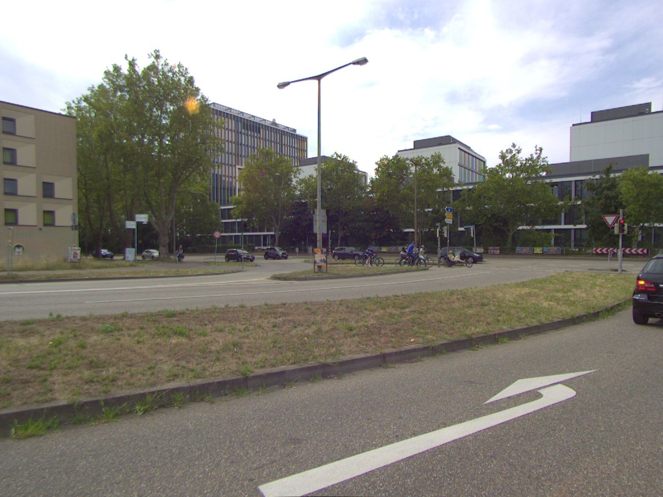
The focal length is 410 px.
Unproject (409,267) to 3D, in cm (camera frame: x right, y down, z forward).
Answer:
(491, 115, 2577)

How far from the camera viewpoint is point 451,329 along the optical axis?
7.13 metres

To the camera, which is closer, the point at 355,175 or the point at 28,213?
the point at 28,213

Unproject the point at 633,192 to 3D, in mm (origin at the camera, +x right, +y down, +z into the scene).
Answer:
(30644, -5448, 41825)

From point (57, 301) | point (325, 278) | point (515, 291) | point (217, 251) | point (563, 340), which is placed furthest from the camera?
point (217, 251)

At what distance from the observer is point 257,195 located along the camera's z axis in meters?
69.6

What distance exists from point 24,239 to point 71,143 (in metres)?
10.6

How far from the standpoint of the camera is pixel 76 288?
13614 mm

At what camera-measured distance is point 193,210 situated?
77220mm

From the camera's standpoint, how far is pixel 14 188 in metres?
38.7

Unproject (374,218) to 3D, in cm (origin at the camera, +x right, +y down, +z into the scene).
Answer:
(606, -415, 5814)

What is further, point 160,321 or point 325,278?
point 325,278

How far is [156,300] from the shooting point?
10.1 metres

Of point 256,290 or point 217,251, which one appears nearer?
point 256,290

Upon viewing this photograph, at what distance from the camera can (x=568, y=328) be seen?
837 cm

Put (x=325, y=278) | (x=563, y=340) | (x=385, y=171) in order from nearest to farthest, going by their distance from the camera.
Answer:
(x=563, y=340) < (x=325, y=278) < (x=385, y=171)

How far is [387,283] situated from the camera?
1537 centimetres

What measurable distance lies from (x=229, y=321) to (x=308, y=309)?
5.79 feet

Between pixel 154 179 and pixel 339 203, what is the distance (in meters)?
24.8

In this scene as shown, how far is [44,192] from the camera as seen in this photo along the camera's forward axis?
40906 millimetres

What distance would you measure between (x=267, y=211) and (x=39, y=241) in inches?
1413

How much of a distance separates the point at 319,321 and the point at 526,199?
152ft

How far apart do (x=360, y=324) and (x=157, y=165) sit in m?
40.6
